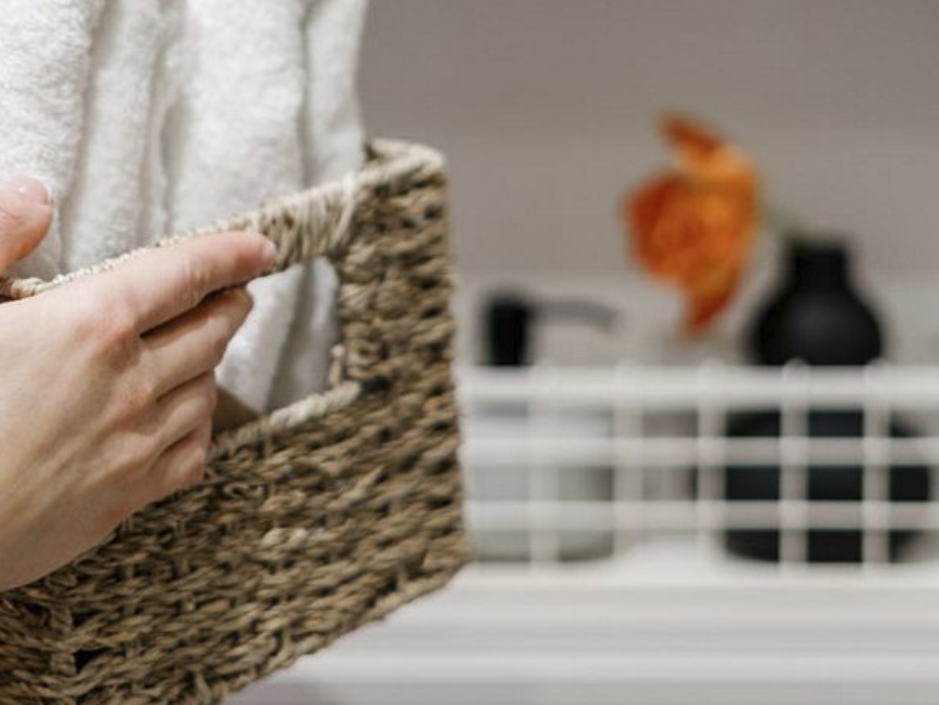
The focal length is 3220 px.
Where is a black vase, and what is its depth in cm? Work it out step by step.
Location: (820, 341)
Endpoints: (817, 242), (817, 563)
Apparent span = 563 - 242 = 321 px
True span ≈ 15.4 cm
Depth = focal length × true span / apparent span = 3220 × 15.4 / 321 = 154.5 cm
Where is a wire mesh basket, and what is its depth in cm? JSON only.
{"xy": [742, 472], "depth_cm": 154.2}
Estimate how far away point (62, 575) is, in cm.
107.3
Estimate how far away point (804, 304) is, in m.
1.553
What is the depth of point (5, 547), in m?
1.048
